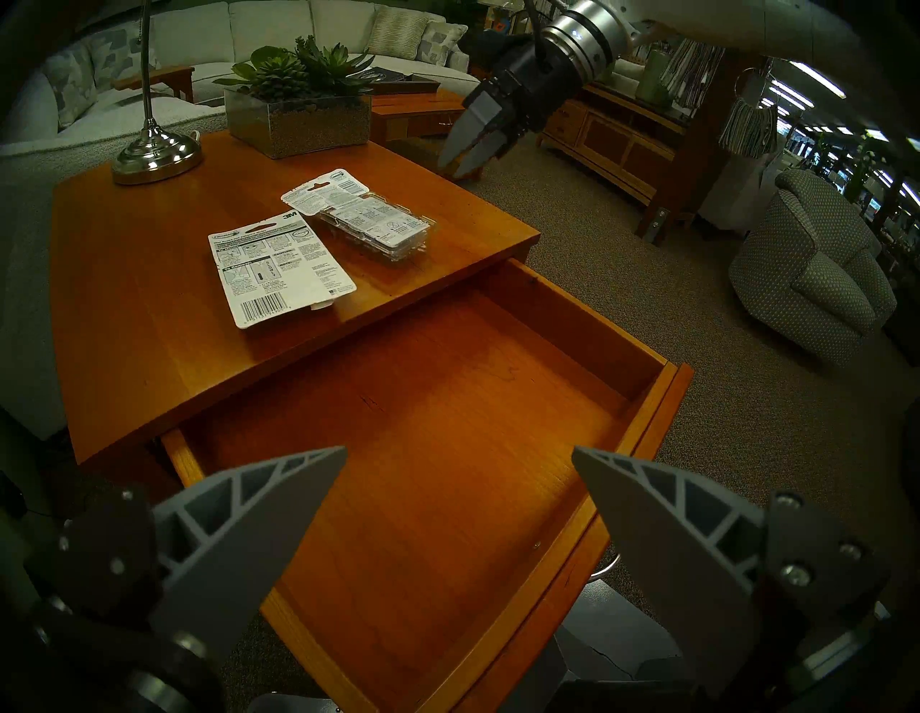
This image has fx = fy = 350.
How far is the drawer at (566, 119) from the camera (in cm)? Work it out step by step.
Real size ≈ 34.7 cm
Edges: (558, 140), (574, 101)
Size in the image = √((574 - 558)² + (140 - 101)²) = 42 px
Depth = focal length · real size / size in the image = 350 · 34.7 / 42 = 289.2 cm
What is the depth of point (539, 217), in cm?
203.5
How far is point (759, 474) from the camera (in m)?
1.05
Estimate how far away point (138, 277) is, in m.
0.29
